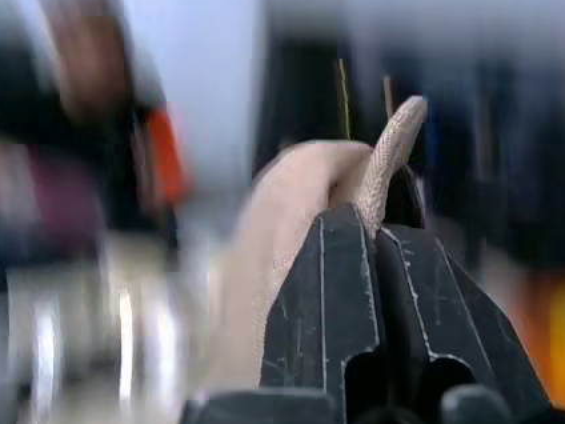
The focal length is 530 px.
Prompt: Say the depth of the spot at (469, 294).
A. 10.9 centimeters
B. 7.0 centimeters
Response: B.

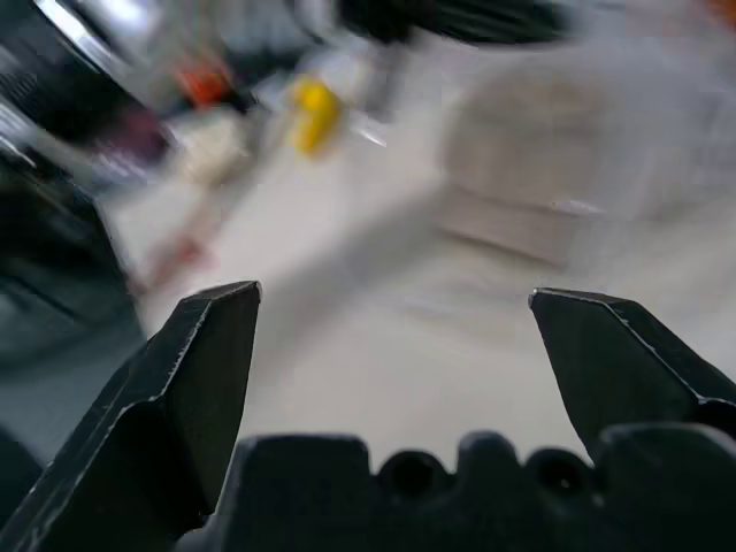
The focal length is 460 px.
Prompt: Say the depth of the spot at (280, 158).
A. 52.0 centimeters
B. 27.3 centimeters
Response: A.

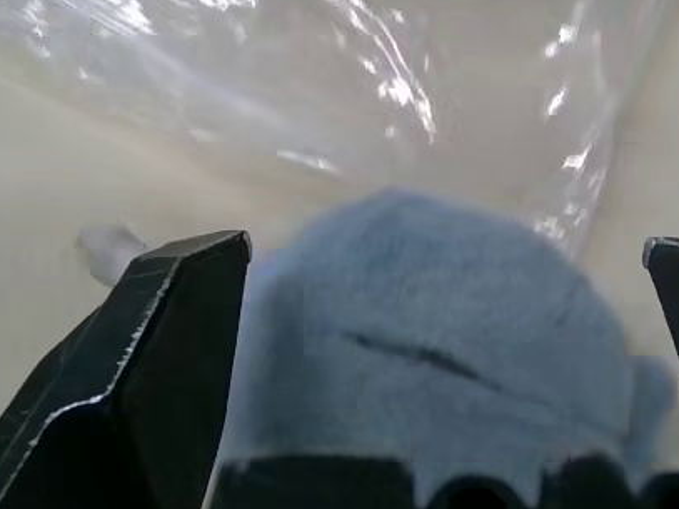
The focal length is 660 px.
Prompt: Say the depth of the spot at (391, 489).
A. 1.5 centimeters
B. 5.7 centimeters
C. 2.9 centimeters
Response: B.

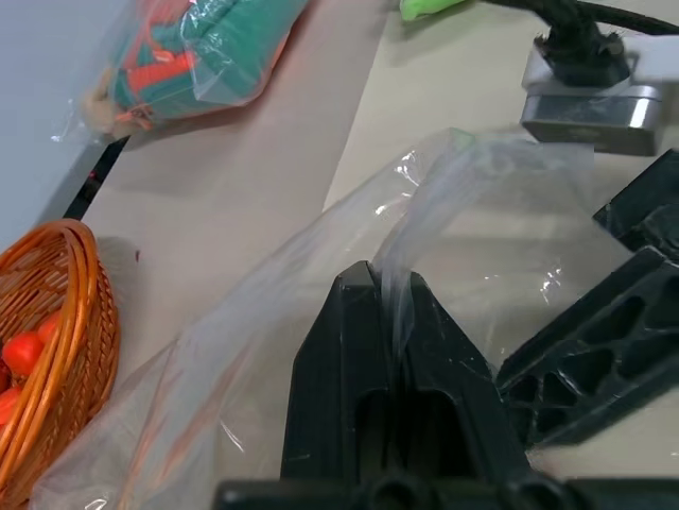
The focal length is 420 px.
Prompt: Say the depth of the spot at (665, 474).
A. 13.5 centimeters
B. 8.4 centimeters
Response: A.

